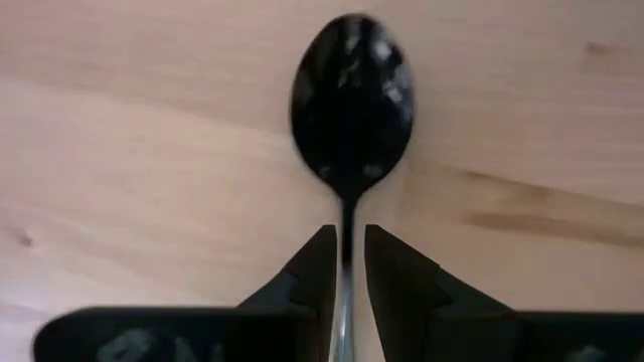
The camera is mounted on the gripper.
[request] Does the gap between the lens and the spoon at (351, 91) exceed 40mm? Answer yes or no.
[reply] Yes
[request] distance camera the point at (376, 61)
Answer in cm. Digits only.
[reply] 10.2
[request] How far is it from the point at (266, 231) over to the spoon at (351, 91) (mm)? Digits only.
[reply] 64
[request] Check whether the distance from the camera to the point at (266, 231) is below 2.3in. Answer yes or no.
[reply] No
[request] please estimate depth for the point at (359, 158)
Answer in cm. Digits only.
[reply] 10.7
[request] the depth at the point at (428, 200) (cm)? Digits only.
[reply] 12.2
